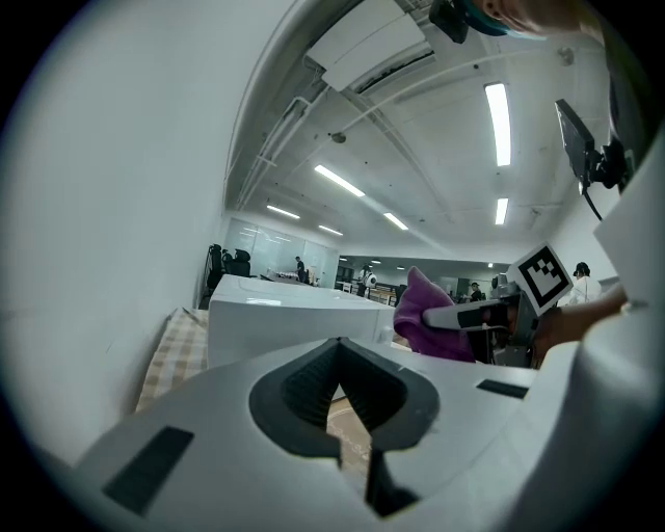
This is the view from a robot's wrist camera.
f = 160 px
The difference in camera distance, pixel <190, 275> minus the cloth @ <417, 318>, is 111 centimeters.
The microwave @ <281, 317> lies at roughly 24 centimeters from the camera.
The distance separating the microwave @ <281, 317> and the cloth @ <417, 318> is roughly 21 centimeters.
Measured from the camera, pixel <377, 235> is 579 centimeters away.
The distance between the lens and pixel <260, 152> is 208 centimeters.
